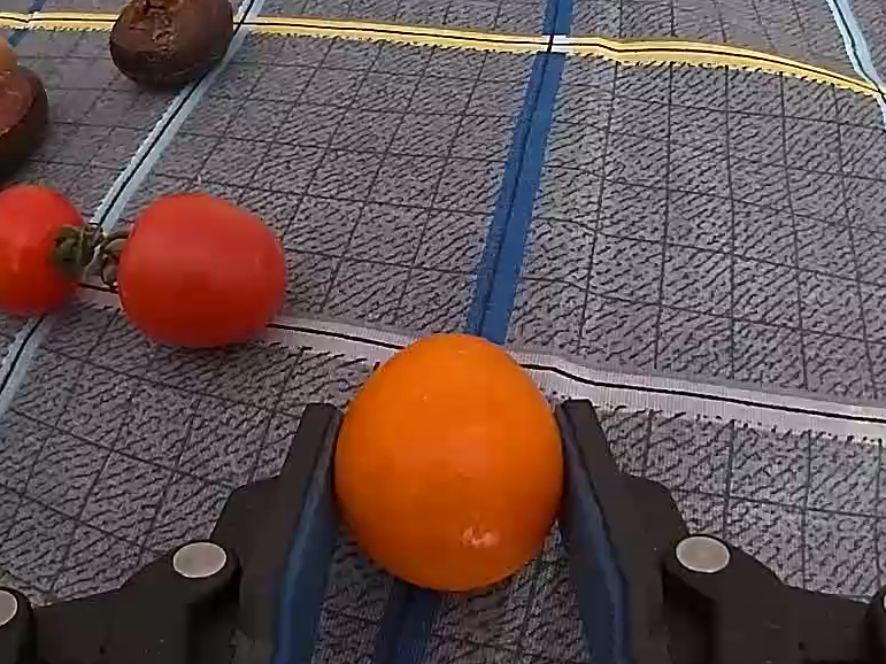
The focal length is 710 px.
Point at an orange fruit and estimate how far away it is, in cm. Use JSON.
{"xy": [446, 450], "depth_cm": 9.4}
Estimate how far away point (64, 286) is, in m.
0.146
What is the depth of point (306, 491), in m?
0.089
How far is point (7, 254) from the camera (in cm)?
13.7
